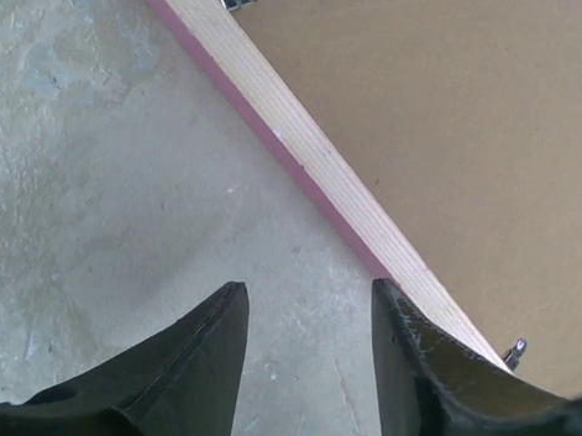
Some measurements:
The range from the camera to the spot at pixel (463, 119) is 0.233 metres.
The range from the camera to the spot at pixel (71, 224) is 0.188 metres.
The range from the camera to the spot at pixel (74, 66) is 0.185 metres.
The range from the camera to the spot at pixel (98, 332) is 0.193 metres.
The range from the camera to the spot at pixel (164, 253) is 0.199 metres.
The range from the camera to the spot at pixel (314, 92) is 0.205 metres.
